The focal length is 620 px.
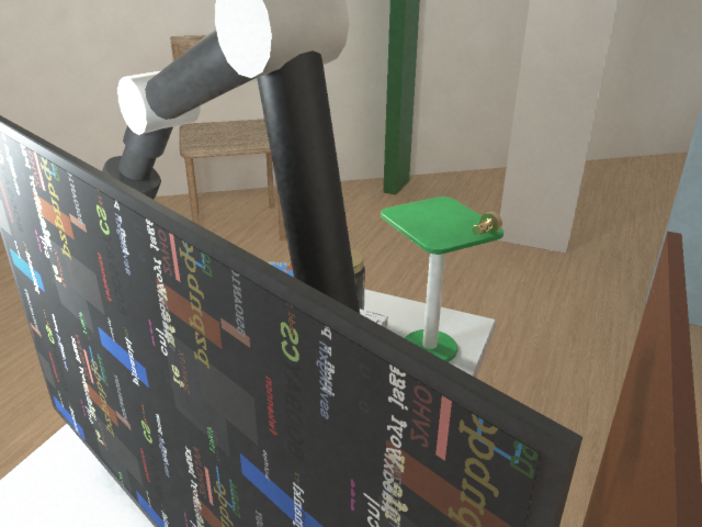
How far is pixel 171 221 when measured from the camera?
0.335m

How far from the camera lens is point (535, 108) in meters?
2.543

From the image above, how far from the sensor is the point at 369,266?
2.661 metres

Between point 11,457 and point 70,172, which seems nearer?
point 70,172

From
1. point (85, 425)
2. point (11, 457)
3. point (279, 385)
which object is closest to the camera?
point (279, 385)

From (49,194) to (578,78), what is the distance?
2.361m

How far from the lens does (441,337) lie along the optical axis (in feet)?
3.417

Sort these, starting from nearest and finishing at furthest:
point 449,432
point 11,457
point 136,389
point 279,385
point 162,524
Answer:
1. point 449,432
2. point 279,385
3. point 136,389
4. point 162,524
5. point 11,457

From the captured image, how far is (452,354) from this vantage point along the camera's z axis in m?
1.002

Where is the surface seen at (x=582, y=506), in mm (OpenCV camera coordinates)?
(594, 622, 1579)

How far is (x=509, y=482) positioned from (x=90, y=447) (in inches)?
22.33

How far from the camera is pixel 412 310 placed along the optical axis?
1128 millimetres

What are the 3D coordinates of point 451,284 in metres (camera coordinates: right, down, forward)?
(0.412, 0.088, 2.531)

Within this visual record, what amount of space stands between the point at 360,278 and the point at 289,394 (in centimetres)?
71.8

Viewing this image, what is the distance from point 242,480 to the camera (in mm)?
389

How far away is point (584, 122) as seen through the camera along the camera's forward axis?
98.14 inches

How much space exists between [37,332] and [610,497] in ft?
2.644

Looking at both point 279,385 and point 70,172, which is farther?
point 70,172

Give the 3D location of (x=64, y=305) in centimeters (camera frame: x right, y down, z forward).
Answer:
(-25.1, 3.7, 54.1)

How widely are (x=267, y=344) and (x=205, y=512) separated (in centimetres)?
22.4

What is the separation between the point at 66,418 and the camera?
693mm

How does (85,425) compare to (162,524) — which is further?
(85,425)

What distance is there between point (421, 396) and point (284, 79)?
305 millimetres
